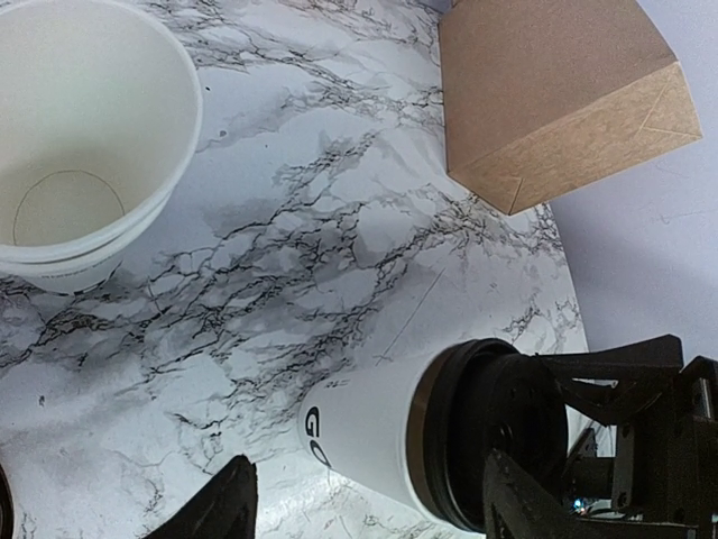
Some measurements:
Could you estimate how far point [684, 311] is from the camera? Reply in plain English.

The distance from the camera to point [684, 311] is 464 mm.

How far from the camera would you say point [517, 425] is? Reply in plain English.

The camera's distance to point [517, 425] comes out to 136 mm.

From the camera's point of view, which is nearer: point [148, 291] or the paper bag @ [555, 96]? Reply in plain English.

Measured from the camera, the closer of point [148, 291] and the paper bag @ [555, 96] is point [148, 291].

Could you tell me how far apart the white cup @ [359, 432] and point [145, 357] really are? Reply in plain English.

The white cup @ [359, 432] and point [145, 357] are 120 mm apart.

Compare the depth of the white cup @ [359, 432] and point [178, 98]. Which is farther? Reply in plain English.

Of the white cup @ [359, 432] and point [178, 98], the one farther from the camera is the white cup @ [359, 432].

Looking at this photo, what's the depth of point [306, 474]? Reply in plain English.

From the viewpoint of this photo, point [306, 474] is 218 mm away.

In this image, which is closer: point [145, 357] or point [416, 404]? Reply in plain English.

Looking at point [145, 357] and point [416, 404], the camera sits closer to point [416, 404].

